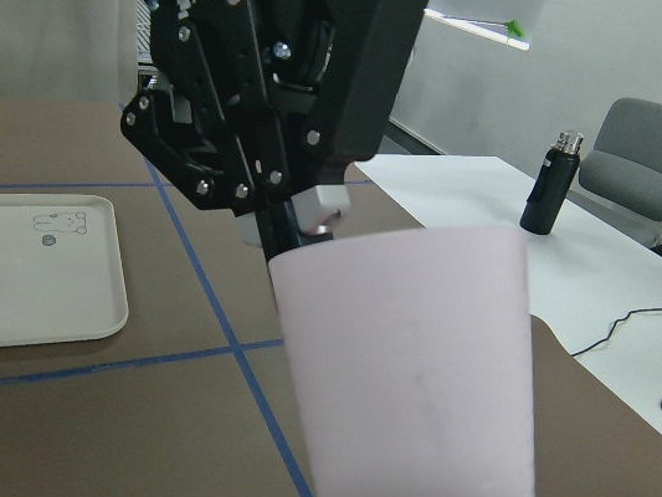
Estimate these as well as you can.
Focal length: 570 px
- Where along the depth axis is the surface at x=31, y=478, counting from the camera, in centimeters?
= 43.2
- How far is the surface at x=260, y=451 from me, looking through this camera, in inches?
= 19.5
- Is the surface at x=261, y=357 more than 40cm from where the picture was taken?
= yep
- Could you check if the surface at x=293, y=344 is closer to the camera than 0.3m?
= yep
